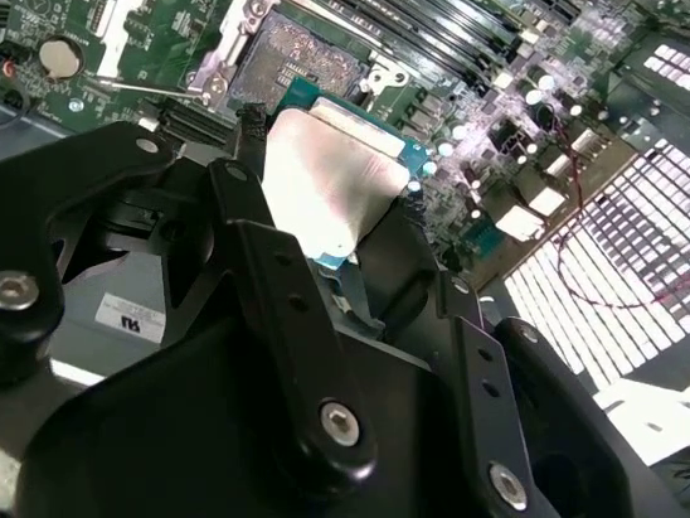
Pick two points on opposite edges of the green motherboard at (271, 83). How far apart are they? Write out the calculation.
True size ≈ 32.0 cm
Edge pixels: (20, 83), (611, 83)
Size in pixels = 611 - 20 = 591 px
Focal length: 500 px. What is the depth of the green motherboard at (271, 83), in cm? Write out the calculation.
Distance from the camera = focal length × true size / size in pixels = 500 × 32.0 / 591 = 27.1 cm
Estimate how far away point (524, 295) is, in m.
0.280
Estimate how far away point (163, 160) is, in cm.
10.3
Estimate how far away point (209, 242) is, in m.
0.105
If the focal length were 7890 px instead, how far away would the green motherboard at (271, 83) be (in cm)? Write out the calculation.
Distance from the camera = focal length × true size / size in pixels = 7890 × 32.0 / 591 = 427.2 cm
